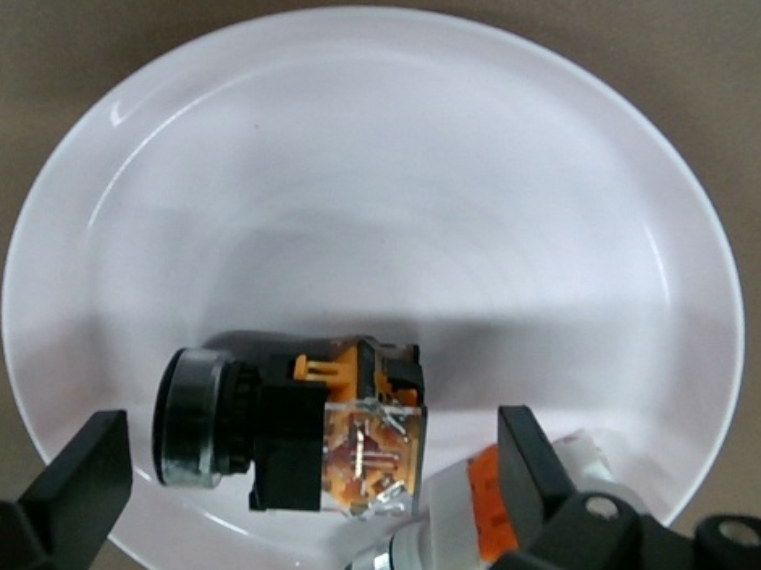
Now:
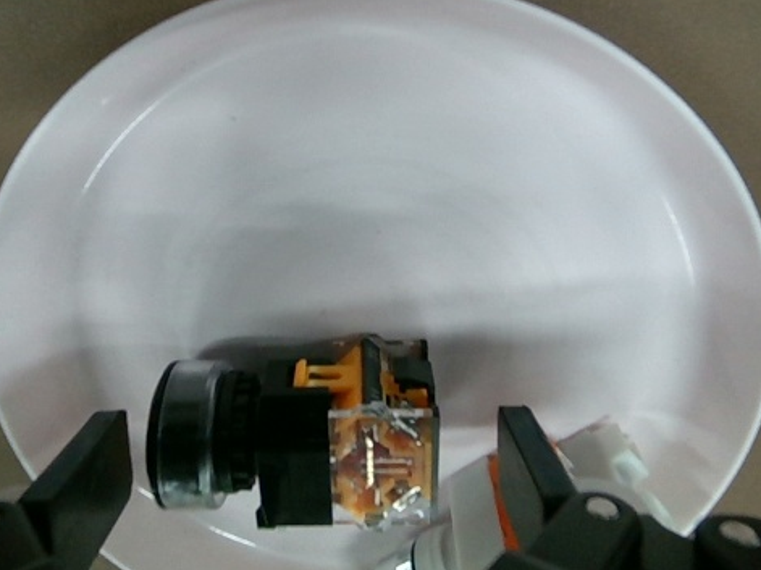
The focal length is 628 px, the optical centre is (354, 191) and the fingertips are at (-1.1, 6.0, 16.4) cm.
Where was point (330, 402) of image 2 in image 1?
[326, 396]
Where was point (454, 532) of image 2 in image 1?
[432, 529]
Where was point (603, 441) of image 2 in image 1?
[576, 452]
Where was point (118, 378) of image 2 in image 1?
[128, 362]
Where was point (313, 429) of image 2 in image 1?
[309, 420]
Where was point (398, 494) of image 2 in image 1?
[383, 487]
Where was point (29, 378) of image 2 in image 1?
[46, 359]
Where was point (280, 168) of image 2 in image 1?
[294, 176]
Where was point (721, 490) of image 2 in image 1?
[681, 505]
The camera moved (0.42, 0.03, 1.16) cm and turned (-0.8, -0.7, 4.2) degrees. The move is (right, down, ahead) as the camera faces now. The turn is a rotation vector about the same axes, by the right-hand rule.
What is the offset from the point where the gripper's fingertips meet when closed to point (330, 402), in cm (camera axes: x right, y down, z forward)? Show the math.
Same point in image 1: (326, 396)
Lens distortion: small
With the camera's turn undone = (326, 396) rotated by (0.8, 0.7, -4.2) degrees = (348, 387)
Shift in x = 348 - 330 = 18 px
Pixels from centre = 348 - 354 = -6 px
Depth = (focal length × move right - pixels from centre × move ahead) / shift = (628 × 0.42 - (-6) × 1.16) / 18 = (263.76 - (-6.96)) / 18 = 270.72 / 18 = 15.0 cm
Right of the camera = (x - centre x) × depth / focal length = (330 - 354) × 15.0 / 628 = -0.6 cm
Down from the camera = (y - centre y) × depth / focal length = (402 - 191) × 15.0 / 628 = 5.0 cm
From the fingertips = (right, down, depth) - fingertips = (-0.6, 5.0, 15.0) - (-1.1, 6.0, 16.4) = (0.5, -1.0, -1.4) cm
Would closing now pinch that exact spot? yes
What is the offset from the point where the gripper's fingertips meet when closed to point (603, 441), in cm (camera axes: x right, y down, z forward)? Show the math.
Same point in image 1: (576, 452)
Lens distortion: small
With the camera's turn undone = (576, 452) rotated by (0.8, 0.7, -4.2) degrees = (602, 426)
Shift in y = 426 - 441 = -15 px
Pixels from centre = 426 - 191 = 235 px
Depth = (focal length × move down - pixels from centre × move ahead) / shift = (628 × 0.03 - 235 × 1.16) / (-15) = (18.84 - 272.6) / (-15) = -253.76 / (-15) = 16.9 cm
Right of the camera = (x - centre x) × depth / focal length = (603 - 354) × 16.9 / 628 = 6.7 cm
Down from the camera = (y - centre y) × depth / focal length = (441 - 191) × 16.9 / 628 = 6.7 cm
From the fingertips = (right, down, depth) - fingertips = (6.7, 6.7, 16.9) - (-1.1, 6.0, 16.4) = (7.8, 0.7, 0.5) cm
Would closing now pinch that exact spot? no
